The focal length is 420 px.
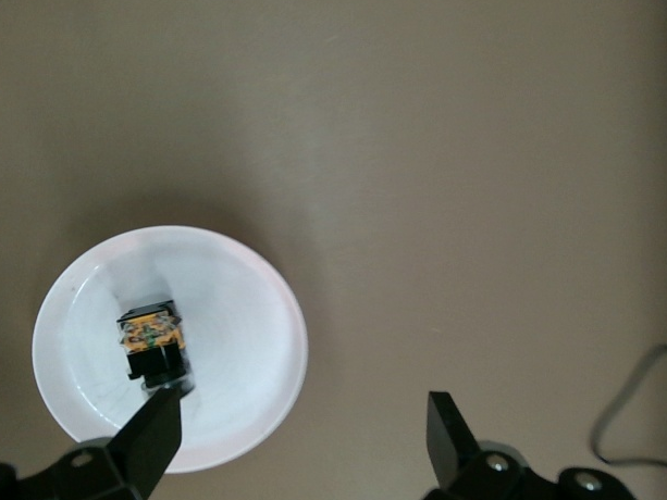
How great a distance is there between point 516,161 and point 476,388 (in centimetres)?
19.4

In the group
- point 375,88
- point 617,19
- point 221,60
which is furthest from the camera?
point 617,19

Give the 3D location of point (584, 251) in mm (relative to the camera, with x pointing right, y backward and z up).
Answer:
(215, -357, -1)

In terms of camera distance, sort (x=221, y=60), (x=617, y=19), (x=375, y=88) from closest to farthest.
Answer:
(x=221, y=60) → (x=375, y=88) → (x=617, y=19)

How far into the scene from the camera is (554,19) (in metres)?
0.319

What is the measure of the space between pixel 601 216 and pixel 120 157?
0.381 m

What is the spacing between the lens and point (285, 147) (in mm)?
303

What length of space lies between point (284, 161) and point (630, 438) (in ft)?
1.359

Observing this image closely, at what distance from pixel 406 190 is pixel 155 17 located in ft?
0.688

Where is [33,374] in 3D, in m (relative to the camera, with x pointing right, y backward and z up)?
(-0.215, -0.300, -0.089)

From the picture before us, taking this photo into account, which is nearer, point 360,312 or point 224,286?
point 224,286

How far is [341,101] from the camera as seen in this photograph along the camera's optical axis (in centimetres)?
30.4

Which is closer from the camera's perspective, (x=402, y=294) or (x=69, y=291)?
(x=69, y=291)

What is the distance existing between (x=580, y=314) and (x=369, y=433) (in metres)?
0.211

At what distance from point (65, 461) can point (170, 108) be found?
239 mm

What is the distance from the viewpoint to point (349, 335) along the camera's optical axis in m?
0.335

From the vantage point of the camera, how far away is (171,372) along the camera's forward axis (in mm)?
288

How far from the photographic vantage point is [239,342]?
31.8cm

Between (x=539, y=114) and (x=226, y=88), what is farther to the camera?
(x=539, y=114)

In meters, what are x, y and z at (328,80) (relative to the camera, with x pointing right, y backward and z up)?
(-0.004, -0.300, 0.121)

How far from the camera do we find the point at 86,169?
0.931ft

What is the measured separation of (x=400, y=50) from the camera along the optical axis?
305 millimetres

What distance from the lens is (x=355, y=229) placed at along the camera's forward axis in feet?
1.055
